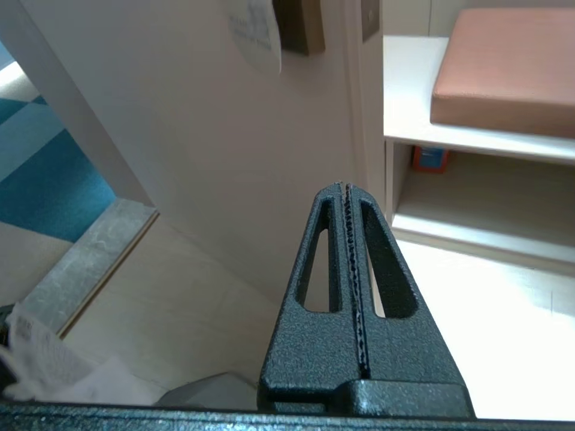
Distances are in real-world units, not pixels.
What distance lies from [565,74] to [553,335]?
25.10 inches

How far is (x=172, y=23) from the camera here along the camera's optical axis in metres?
0.514

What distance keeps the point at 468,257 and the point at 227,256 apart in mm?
727

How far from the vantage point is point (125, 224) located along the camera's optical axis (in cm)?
150.9

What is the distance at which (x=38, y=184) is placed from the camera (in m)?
1.809

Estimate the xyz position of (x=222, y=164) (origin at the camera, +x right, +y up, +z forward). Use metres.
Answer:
(-0.122, 0.095, 0.733)

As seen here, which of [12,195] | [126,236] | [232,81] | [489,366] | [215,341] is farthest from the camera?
[12,195]

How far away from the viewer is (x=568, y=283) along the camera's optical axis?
1027mm

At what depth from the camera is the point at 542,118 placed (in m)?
0.787

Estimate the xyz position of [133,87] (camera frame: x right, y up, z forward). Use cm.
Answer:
(-30.2, 25.3, 77.4)

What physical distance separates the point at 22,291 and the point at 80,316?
0.294 m

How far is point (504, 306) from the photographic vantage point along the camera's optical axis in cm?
102.7

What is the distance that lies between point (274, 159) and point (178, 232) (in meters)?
0.956

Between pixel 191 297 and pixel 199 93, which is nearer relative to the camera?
pixel 199 93

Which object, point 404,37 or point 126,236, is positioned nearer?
point 404,37

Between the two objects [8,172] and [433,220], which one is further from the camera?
[8,172]

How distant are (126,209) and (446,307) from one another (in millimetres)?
1222

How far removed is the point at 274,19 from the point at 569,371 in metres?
1.057

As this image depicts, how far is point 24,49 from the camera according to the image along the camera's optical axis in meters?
1.088

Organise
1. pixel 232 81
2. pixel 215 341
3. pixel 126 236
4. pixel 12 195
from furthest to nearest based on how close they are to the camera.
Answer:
1. pixel 12 195
2. pixel 126 236
3. pixel 215 341
4. pixel 232 81

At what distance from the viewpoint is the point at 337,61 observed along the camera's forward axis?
36.5 centimetres

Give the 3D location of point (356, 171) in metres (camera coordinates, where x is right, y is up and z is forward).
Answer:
(0.083, 0.053, 0.467)

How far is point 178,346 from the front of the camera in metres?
1.154
